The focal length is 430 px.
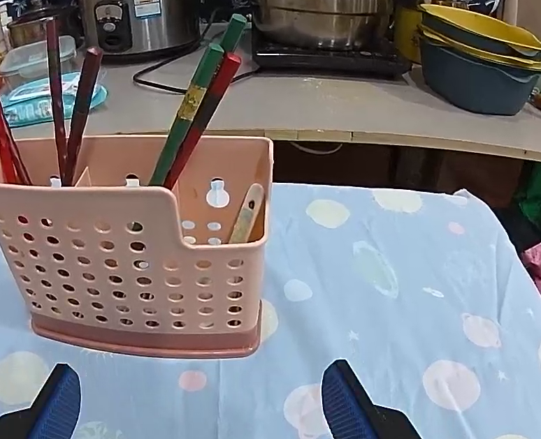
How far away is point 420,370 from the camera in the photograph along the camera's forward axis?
0.30 meters

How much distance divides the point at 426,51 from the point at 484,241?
395 millimetres

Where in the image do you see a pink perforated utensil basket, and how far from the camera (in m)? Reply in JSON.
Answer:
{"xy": [128, 268], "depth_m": 0.252}

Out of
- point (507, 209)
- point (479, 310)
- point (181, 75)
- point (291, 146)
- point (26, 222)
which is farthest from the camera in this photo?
point (507, 209)

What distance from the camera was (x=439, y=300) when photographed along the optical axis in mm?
360

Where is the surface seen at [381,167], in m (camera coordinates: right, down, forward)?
(0.191, -0.090, 0.722)

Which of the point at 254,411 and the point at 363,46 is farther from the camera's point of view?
the point at 363,46

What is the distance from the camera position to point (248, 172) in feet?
0.93

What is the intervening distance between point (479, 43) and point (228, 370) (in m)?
0.59

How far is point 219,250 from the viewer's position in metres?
0.25

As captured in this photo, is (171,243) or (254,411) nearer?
(171,243)

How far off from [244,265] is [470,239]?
0.953 ft

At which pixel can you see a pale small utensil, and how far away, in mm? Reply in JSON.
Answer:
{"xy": [243, 215], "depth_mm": 294}

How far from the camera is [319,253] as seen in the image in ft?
1.31

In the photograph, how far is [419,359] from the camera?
12.20 inches

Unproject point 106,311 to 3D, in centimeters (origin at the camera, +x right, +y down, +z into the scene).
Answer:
(-11.2, 6.3, 27.8)

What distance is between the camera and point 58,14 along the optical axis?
0.85 meters

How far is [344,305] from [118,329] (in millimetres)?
180

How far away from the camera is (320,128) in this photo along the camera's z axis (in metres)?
0.56
